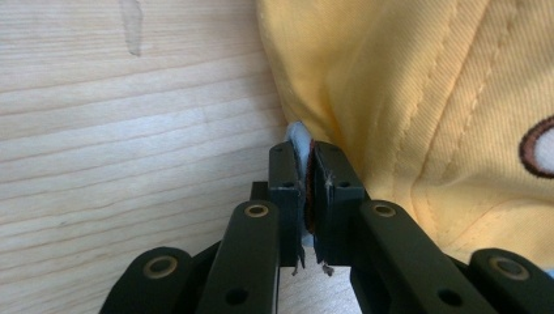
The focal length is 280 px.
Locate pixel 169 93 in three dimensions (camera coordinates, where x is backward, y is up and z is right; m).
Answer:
(-0.128, 0.029, -0.049)

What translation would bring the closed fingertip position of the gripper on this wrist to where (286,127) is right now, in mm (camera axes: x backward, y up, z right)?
(-17, 21, -5)

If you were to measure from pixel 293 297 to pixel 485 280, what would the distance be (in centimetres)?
7.3

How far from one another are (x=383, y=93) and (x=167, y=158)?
0.088 m

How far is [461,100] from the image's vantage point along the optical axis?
0.084m

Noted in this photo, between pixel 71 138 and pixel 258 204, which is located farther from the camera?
pixel 71 138

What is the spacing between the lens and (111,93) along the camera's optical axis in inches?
4.88

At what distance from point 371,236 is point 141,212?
0.089 meters

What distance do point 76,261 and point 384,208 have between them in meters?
0.110

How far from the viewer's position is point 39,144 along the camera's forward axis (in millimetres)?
114

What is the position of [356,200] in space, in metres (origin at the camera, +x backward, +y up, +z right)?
(-0.077, -0.012, 0.022)

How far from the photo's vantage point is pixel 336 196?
77mm

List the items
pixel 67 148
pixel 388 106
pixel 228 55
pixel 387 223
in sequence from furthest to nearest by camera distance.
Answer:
pixel 228 55
pixel 67 148
pixel 388 106
pixel 387 223

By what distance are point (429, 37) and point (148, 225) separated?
0.386ft

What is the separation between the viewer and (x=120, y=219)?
111 mm

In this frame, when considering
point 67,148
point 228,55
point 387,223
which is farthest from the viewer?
point 228,55

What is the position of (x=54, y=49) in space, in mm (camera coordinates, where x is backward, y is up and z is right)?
(-126, 48, -100)

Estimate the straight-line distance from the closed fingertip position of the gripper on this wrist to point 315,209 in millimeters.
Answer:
24

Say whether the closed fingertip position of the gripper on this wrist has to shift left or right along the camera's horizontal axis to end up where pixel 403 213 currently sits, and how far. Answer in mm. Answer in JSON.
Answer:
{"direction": "right", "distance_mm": 22}

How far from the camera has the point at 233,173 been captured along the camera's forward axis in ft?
0.400

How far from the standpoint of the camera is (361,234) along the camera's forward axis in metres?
0.072

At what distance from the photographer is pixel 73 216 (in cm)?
10.8

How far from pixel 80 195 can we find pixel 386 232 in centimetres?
11.2

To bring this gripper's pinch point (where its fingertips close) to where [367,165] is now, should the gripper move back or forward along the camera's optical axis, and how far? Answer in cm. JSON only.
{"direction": "back", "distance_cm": 2.2}

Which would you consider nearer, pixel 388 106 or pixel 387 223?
pixel 387 223

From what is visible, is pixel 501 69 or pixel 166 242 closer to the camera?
pixel 501 69

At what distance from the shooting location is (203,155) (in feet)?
0.401
